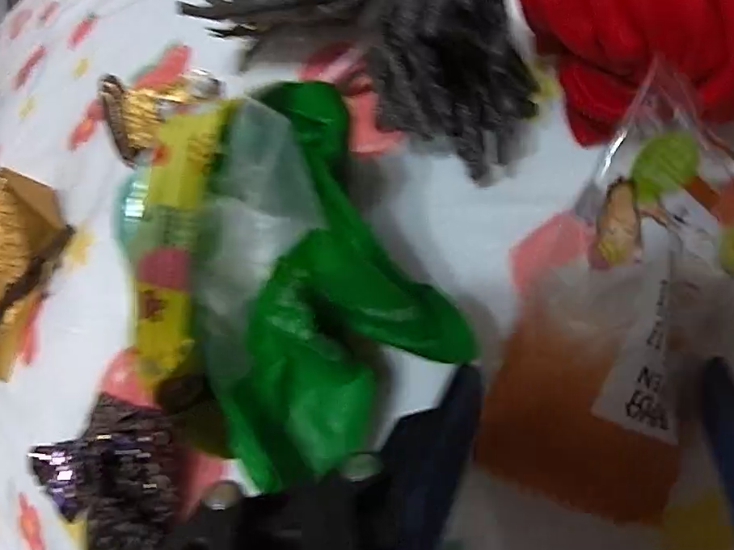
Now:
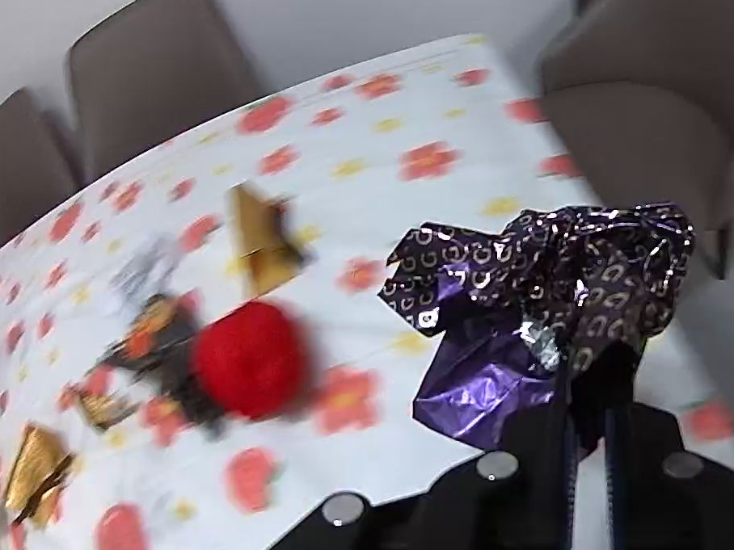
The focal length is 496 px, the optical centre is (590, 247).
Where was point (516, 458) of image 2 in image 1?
on the gripper
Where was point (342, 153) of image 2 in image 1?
out of view
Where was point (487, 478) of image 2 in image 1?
on the gripper
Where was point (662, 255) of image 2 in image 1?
moved
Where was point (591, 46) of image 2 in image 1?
out of view
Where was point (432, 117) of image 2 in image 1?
out of view
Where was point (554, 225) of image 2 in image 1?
moved
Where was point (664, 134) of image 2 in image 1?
out of view
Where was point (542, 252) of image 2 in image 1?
moved
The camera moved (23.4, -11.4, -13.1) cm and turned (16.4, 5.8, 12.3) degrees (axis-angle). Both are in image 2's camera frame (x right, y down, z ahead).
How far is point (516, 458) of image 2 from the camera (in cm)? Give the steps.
Same point in image 1: it moves with the camera, so can't triangulate
Estimated depth ≈ 8.5 cm
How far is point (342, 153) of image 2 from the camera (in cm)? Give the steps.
Same point in image 1: out of view, so can't triangulate
Estimated depth ≈ 46.1 cm
